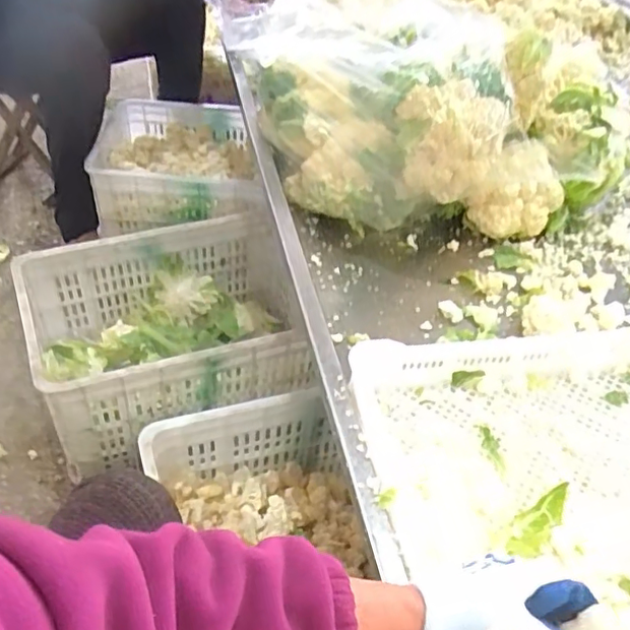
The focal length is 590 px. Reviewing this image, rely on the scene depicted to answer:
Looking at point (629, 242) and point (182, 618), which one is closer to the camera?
point (182, 618)

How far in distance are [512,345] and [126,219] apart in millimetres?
922

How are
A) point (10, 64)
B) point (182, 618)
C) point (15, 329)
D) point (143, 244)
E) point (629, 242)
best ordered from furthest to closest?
point (10, 64) > point (15, 329) > point (143, 244) > point (629, 242) > point (182, 618)

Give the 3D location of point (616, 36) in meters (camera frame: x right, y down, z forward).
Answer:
(0.647, -0.599, 1.478)

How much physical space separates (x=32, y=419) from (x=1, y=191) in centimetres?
83.4

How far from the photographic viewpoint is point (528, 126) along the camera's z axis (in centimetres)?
91.5

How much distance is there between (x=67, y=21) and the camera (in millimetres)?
1253

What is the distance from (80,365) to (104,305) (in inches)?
9.33

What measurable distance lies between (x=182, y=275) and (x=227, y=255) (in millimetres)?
99

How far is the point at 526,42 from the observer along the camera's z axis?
842 millimetres

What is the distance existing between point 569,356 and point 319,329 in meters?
0.295

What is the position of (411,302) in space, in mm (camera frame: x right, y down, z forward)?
(126, -12, 841)

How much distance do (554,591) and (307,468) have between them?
0.548 m

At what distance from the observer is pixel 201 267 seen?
1.188 m

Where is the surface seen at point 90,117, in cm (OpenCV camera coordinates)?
(-52.4, -44.7, 136.7)

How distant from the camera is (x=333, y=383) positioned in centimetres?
65.1

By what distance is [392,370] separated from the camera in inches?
26.97

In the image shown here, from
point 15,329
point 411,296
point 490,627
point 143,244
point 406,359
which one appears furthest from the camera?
point 15,329

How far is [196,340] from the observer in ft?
3.448

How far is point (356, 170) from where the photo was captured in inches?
34.89

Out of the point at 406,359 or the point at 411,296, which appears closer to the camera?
the point at 406,359

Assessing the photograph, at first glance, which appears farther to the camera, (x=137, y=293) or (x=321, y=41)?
(x=137, y=293)

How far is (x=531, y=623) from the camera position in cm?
39.6
